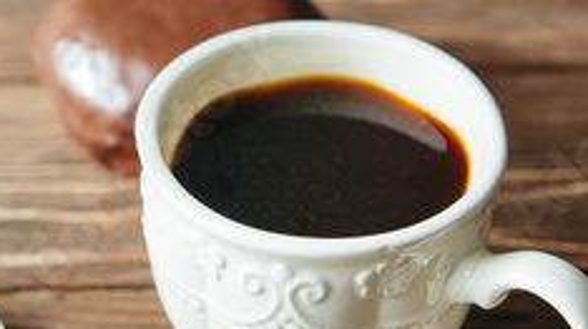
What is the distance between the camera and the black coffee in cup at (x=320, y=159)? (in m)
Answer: 0.446 m
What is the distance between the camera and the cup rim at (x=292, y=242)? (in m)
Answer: 0.401 m
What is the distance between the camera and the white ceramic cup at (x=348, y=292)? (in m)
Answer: 0.406 m
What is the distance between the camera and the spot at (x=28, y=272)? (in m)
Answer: 0.504 m
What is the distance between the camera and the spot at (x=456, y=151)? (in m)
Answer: 0.443 m
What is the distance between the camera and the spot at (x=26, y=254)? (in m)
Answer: 0.509 m
